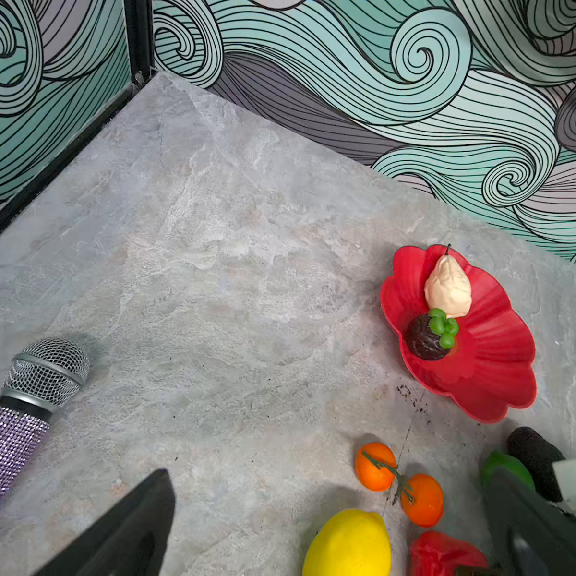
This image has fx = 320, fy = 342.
On which side should I place a label so it stays clear of the red fruit bowl seen at (485, 375), left or right? Return JSON.
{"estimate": "left"}
If I poke the red fruit bowl seen at (485, 375) on its left side, will it slide toward the centre of the photo? Return JSON.
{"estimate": "no"}
